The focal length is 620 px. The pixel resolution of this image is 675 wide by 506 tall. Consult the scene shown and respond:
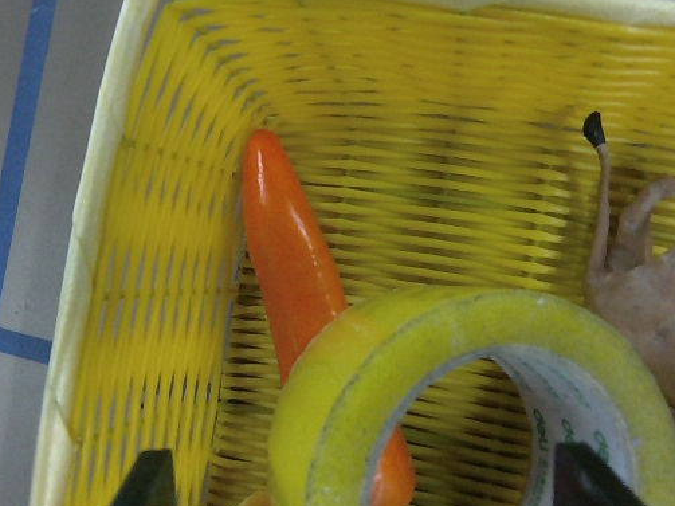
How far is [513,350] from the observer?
0.17m

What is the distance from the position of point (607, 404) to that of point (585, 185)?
0.267 ft

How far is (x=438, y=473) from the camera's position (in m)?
0.23

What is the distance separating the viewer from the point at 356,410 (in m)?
0.15

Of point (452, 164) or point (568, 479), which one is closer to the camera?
point (568, 479)

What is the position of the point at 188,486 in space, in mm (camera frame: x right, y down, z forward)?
(-55, 86, 231)

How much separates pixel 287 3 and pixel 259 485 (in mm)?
173

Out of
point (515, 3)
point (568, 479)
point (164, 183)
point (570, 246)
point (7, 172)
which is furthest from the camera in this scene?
point (7, 172)

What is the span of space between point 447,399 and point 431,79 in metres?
0.11

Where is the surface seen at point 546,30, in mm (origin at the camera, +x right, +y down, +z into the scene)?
(59, -63, 175)

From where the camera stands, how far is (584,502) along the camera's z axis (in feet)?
0.43

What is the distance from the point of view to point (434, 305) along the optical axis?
0.16 m

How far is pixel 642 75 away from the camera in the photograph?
7.32 inches

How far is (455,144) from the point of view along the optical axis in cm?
22.3

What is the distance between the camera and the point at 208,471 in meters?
0.24

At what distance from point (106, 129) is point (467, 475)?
171 millimetres

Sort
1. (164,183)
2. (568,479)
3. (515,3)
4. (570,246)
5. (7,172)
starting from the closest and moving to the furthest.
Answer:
1. (568,479)
2. (515,3)
3. (164,183)
4. (570,246)
5. (7,172)

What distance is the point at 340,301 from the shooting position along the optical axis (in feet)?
0.68

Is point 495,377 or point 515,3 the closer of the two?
point 515,3

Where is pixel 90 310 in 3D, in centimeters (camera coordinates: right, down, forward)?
(-7.4, 1.7, 18.3)

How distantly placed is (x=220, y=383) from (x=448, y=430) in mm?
86

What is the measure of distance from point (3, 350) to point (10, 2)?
0.472 ft

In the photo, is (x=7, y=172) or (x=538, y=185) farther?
(x=7, y=172)
